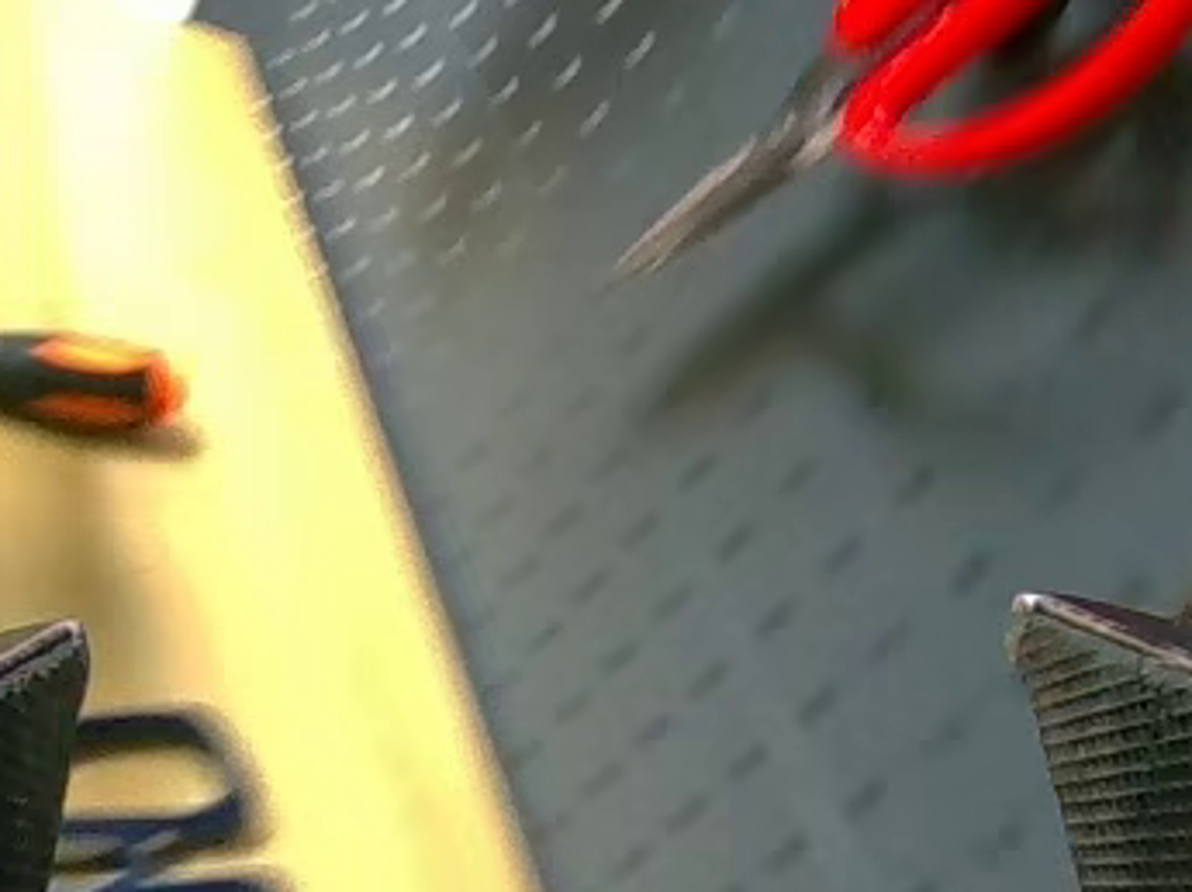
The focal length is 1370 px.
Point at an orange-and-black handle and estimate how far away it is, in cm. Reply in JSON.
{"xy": [67, 382], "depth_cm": 40.1}
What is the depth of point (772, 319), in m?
0.322
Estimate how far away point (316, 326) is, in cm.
49.2
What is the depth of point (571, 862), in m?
0.372
